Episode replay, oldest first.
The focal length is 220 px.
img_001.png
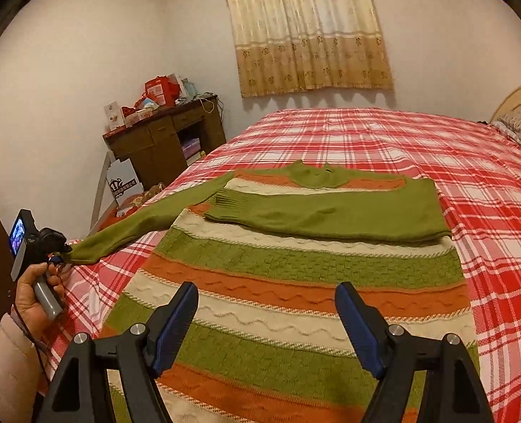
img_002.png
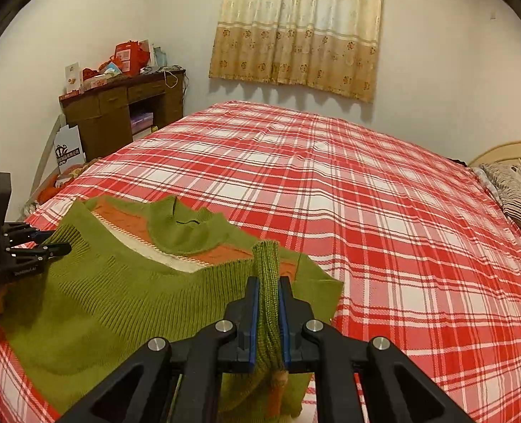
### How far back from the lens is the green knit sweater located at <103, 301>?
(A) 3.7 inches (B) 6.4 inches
B

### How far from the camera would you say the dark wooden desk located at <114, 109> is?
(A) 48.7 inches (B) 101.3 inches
A

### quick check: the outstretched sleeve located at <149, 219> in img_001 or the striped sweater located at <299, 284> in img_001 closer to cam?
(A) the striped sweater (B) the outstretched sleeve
A

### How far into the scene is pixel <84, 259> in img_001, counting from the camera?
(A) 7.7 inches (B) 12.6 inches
B

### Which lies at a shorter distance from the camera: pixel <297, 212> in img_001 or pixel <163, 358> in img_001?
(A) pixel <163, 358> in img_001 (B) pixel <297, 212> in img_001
A

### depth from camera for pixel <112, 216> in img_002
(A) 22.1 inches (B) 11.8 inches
B

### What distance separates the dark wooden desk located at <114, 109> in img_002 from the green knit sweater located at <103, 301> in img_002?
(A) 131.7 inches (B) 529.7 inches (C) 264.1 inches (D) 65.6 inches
D

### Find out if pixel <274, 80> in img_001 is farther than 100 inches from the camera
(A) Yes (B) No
B

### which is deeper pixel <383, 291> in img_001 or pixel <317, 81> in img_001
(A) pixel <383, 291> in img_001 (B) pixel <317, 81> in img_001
B

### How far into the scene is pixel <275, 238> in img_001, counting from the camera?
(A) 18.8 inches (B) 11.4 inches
B

